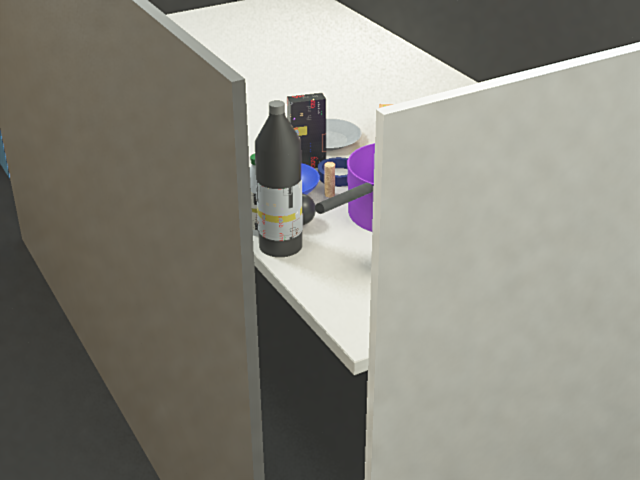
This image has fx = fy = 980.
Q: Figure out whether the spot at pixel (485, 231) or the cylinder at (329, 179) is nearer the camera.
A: Going with the spot at pixel (485, 231).
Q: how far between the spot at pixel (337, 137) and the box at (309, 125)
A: Roughly 0.20 m in a straight line.
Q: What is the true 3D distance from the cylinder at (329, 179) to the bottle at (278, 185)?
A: approx 0.28 m
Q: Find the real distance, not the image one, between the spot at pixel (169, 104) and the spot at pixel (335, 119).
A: Best guess: 0.93 m.
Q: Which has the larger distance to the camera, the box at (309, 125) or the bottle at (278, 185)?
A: I'd go with the box.
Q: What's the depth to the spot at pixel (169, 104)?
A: Maybe 1.51 m.
